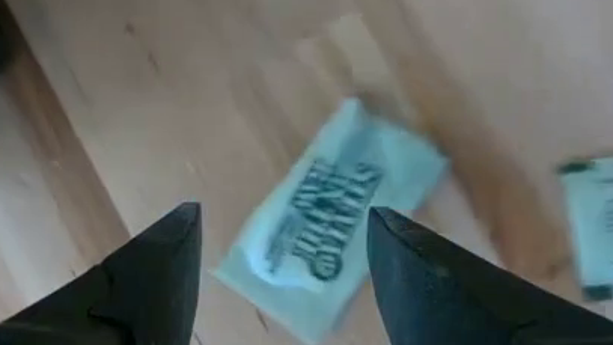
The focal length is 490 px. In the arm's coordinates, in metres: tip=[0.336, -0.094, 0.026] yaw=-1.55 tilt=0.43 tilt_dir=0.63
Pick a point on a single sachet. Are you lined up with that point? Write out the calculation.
Single sachet: pixel (330, 238)
Going straight down, the gripper lands at: (307, 218)
Error right in the image ~ 0.006 m
Error up in the image ~ -0.005 m
Image right, in the arm's axes = (cos(yaw), sin(yaw)) = (cos(-1.55), sin(-1.55)) = (0.021, -1.000)
Image up, in the arm's axes = (-sin(yaw), cos(yaw)) = (1.000, 0.021)
Move = error right * image right + error up * image up = 0.006 * (0.021, -1.000) + (-0.005) * (1.000, 0.021) = (-0.005, -0.006) m
Goal = tip + move = (0.336, -0.094) + (-0.005, -0.006) = (0.331, -0.100) m
Length of the move = sqrt((-0.005)**2 + (-0.006)**2) = 0.008 m
Lined up (within 0.02 m)? 0.008 < 0.02, so yes
